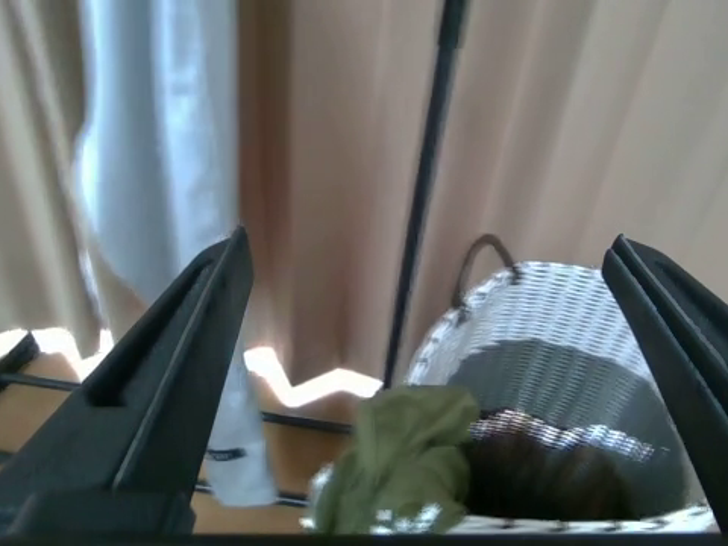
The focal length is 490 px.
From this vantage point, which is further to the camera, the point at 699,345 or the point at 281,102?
the point at 281,102

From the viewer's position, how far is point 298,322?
0.929 metres

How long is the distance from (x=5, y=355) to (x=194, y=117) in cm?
93.5

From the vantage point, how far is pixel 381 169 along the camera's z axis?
0.725 meters

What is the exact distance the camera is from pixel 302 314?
36.34 inches

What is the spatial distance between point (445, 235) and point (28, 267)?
0.708 metres

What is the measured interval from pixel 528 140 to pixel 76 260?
29.42 inches

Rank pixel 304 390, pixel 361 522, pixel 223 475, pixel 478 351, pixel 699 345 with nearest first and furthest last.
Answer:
pixel 699 345 < pixel 361 522 < pixel 223 475 < pixel 478 351 < pixel 304 390

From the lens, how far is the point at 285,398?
1010 millimetres

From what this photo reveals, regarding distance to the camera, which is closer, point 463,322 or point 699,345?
point 699,345

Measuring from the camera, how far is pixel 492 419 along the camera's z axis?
0.850m

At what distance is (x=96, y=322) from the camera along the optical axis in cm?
92.3

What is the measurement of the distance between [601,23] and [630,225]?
0.974 feet

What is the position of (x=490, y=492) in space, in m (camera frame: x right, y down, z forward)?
(0.223, 0.384, 0.841)

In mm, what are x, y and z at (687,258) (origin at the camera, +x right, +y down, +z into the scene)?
(513, -23, 740)

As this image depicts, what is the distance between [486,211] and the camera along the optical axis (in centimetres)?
72.6

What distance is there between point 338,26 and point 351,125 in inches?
5.04

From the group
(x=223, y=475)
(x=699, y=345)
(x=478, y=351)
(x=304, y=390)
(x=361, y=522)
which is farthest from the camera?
(x=304, y=390)

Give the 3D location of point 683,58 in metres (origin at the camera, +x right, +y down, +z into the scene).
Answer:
(0.388, -0.261, 0.567)

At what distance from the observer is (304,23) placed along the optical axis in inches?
24.62

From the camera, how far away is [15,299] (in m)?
0.943

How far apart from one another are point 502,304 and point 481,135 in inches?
9.17
